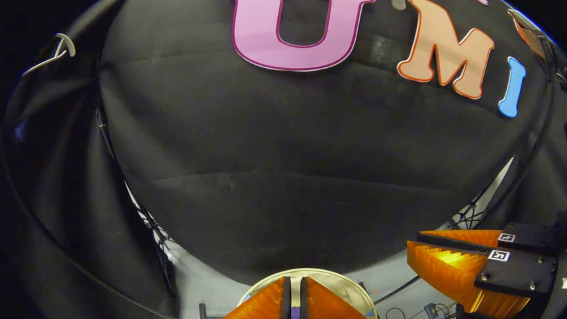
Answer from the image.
(1) At which pixel can you see the black cloth wall, and how far away, in mm?
Solution: column 299, row 165, 516 millimetres
(2) For this image, determine the depth of the surface at column 168, row 159. Answer in a sentence.
Solution: The surface at column 168, row 159 sits about 462 millimetres away.
